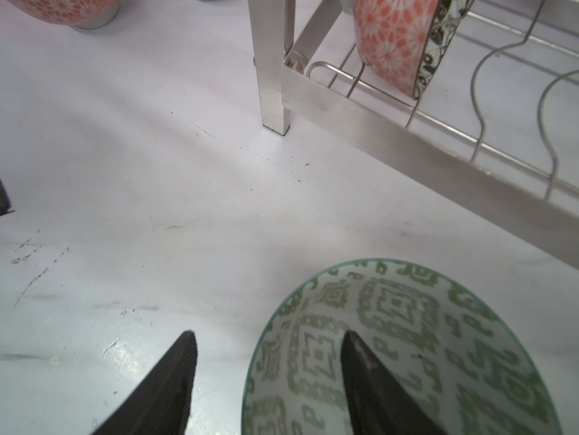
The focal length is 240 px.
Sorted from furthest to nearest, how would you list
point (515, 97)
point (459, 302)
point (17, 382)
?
point (515, 97), point (17, 382), point (459, 302)

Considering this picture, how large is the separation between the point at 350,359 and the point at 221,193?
129mm

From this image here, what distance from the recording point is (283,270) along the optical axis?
0.166 metres

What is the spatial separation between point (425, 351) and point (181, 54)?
272 millimetres

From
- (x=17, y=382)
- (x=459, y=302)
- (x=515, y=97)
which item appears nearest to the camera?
(x=459, y=302)

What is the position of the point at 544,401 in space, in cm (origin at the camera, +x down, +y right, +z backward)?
(6.5, 9.6, -10.6)

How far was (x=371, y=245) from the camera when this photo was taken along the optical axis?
17.1cm

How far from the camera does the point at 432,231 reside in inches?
6.86

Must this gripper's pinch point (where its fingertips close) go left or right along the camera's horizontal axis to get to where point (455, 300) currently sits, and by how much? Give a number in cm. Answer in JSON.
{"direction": "right", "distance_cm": 8.4}

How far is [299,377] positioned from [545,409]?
0.100 m

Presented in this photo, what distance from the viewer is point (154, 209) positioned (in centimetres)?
17.2

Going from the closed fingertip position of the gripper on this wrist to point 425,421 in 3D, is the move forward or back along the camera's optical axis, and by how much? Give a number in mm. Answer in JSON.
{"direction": "back", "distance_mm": 35}

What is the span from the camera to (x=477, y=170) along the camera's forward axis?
0.110 metres

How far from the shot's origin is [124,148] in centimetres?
18.2

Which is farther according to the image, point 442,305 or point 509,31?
point 509,31

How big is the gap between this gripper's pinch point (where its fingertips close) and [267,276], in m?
0.070

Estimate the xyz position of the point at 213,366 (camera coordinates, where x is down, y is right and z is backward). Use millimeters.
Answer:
(87, -49, -152)

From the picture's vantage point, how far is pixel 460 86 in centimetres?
19.9

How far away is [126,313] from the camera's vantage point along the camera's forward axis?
157 millimetres

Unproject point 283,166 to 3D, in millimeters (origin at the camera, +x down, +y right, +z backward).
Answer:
(-37, -5, -182)

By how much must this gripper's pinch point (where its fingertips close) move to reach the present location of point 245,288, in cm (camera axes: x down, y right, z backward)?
(-0.2, -2.0, -6.7)

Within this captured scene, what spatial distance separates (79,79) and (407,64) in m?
0.260

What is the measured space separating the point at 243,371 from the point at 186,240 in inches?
3.47

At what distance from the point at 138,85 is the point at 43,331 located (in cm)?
18.9

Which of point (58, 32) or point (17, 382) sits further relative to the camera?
point (58, 32)

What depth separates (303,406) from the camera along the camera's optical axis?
0.137 meters

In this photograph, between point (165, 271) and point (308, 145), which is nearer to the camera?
point (165, 271)
